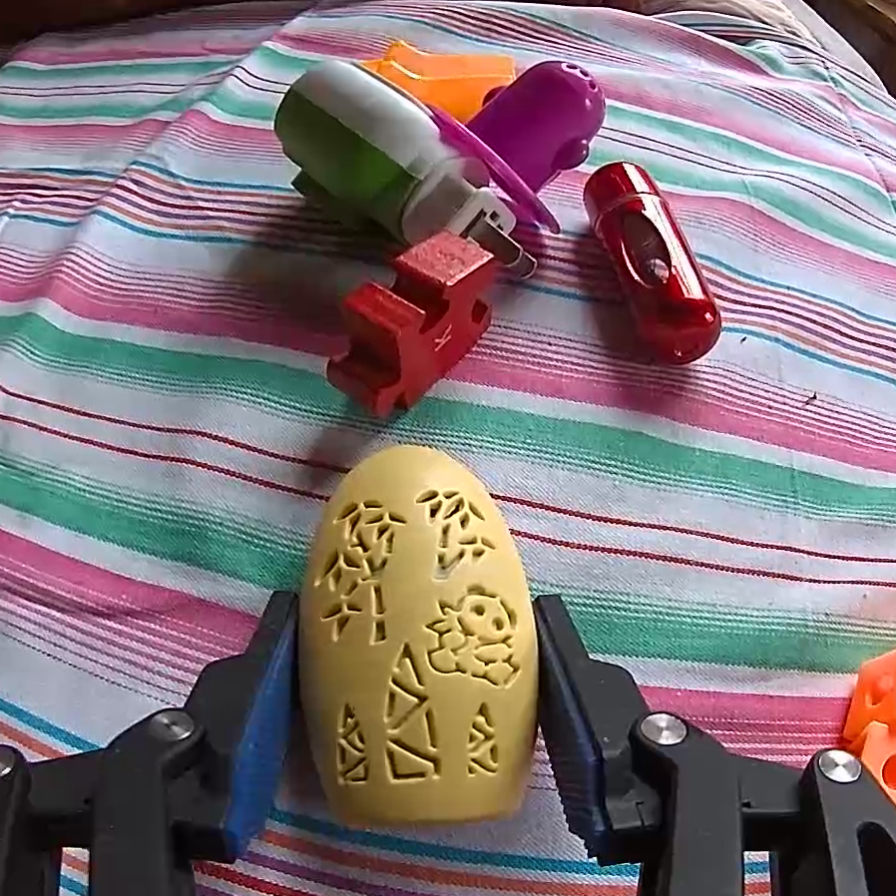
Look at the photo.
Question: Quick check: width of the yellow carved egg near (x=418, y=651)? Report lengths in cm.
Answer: Around 4.1 cm

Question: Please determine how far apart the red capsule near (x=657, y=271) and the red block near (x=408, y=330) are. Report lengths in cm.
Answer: Around 7.7 cm

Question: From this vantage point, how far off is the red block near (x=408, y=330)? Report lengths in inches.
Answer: Around 5.0 in

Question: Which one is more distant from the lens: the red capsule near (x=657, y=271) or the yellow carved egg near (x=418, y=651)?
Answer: The red capsule

